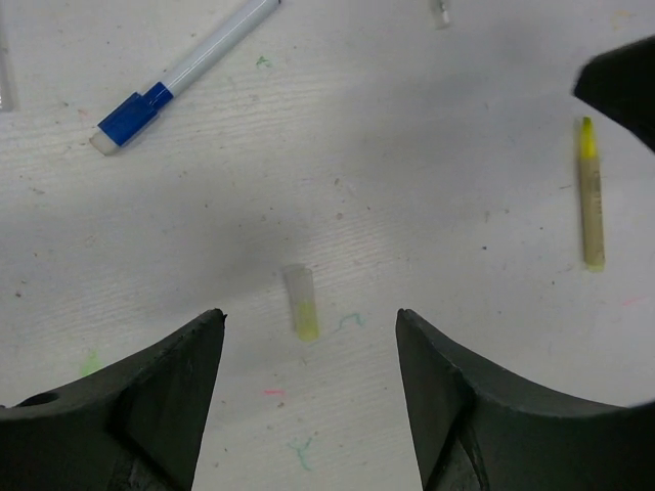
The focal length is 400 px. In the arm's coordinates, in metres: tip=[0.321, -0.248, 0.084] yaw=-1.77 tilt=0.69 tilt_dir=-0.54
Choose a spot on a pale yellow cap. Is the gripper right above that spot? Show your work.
Pale yellow cap: at (301, 302)
Where the gripper would land: (281, 268)
Offset right in the image ≈ 0.011 m
Offset up in the image ≈ -0.021 m
Image right, in the arm's axes = (cos(yaw), sin(yaw)) = (cos(-1.77), sin(-1.77)) = (-0.198, -0.980)
Image up, in the arm's axes = (-sin(yaw), cos(yaw)) = (0.980, -0.198)
Move = offset right × image right + offset up × image up = 0.011 × (-0.198, -0.980) + (-0.021) × (0.980, -0.198) = (-0.023, -0.007) m
Goal = tip + move = (0.321, -0.248) + (-0.023, -0.007) = (0.298, -0.255) m
Distance to move = √((-0.023)² + (-0.007)²) = 0.024 m
Lined up (within 0.02 m)? 0.024 ≥ 0.02, so no
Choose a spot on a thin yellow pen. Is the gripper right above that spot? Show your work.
Thin yellow pen: at (591, 194)
Where the gripper would land: (281, 268)
Offset right in the image ≈ 0.208 m
Offset up in the image ≈ 0.038 m
Image right, in the arm's axes = (cos(yaw), sin(yaw)) = (cos(-1.77), sin(-1.77)) = (-0.198, -0.980)
Image up, in the arm's axes = (-sin(yaw), cos(yaw)) = (0.980, -0.198)
Move = offset right × image right + offset up × image up = 0.208 × (-0.198, -0.980) + 0.038 × (0.980, -0.198) = (-0.004, -0.211) m
Goal = tip + move = (0.321, -0.248) + (-0.004, -0.211) = (0.317, -0.459) m
Distance to move = √((-0.004)² + (-0.211)²) = 0.211 m
Lined up (within 0.02 m)? 0.211 ≥ 0.02, so no
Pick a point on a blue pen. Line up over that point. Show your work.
Blue pen: at (184, 72)
Where the gripper would land: (281, 268)
Offset right in the image ≈ -0.044 m
Offset up in the image ≈ 0.096 m
Image right, in the arm's axes = (cos(yaw), sin(yaw)) = (cos(-1.77), sin(-1.77)) = (-0.198, -0.980)
Image up, in the arm's axes = (-sin(yaw), cos(yaw)) = (0.980, -0.198)
Move = offset right × image right + offset up × image up = -0.044 × (-0.198, -0.980) + 0.096 × (0.980, -0.198) = (0.103, 0.024) m
Goal = tip + move = (0.321, -0.248) + (0.103, 0.024) = (0.424, -0.224) m
Distance to move = √(0.103² + 0.024²) = 0.106 m
Lined up before moving (within 0.02 m)? 0.106 ≥ 0.02, so no
